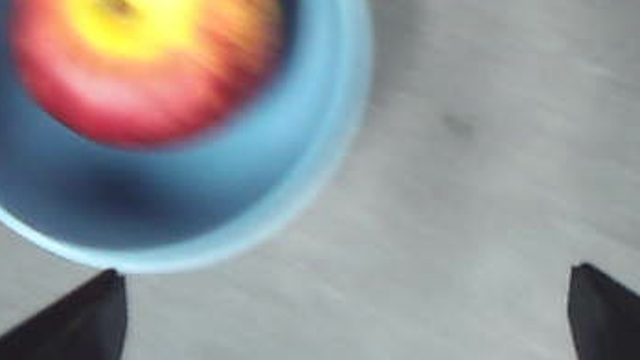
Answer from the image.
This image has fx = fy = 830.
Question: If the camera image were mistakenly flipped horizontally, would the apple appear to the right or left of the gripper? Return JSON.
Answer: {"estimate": "right"}

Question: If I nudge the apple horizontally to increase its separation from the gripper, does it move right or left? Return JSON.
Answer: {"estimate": "left"}

